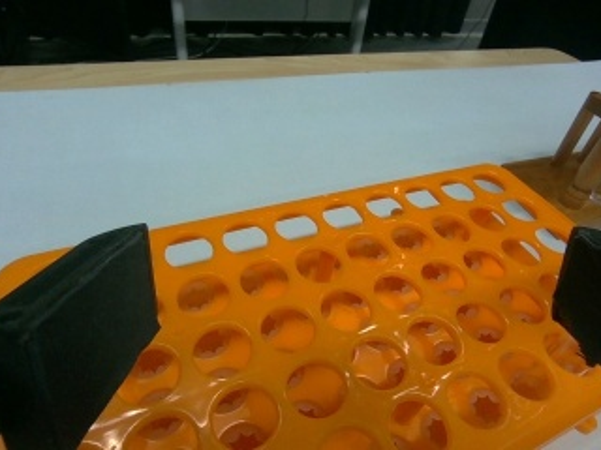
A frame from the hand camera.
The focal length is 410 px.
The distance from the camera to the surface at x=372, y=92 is 39.3 centimeters.
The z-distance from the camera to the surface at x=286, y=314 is 14.6 centimeters.
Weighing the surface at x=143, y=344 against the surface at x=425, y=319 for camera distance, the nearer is the surface at x=143, y=344.
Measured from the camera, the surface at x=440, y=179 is 21.2 centimeters away.
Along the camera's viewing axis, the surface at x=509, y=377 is 13.6 centimeters out.
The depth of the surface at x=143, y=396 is 12.0 centimeters.
